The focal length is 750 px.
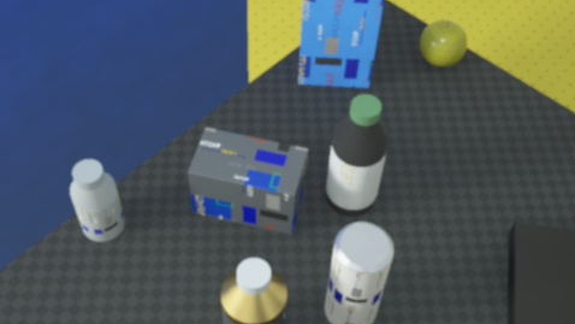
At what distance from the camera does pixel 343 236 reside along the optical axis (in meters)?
0.680

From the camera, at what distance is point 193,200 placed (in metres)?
0.829

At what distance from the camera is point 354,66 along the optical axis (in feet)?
3.096

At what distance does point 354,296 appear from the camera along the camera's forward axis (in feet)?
2.300

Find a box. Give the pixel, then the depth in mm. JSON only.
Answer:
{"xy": [342, 7], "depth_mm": 869}

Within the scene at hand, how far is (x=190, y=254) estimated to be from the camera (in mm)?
817

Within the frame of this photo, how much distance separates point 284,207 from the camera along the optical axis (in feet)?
2.614

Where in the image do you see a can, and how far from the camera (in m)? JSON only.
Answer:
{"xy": [357, 276], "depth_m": 0.670}
